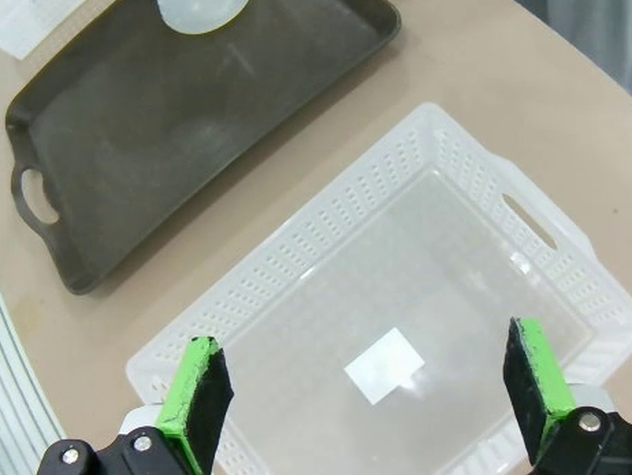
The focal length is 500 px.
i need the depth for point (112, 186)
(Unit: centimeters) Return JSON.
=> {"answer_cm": 46.2}
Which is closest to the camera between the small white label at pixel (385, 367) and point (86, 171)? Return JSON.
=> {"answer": "small white label at pixel (385, 367)"}
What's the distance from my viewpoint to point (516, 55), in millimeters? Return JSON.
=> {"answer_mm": 400}
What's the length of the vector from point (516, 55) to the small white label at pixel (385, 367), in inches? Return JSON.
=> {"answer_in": 11.6}
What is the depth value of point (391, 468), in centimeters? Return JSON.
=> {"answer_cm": 34.2}
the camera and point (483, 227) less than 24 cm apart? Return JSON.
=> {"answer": false}
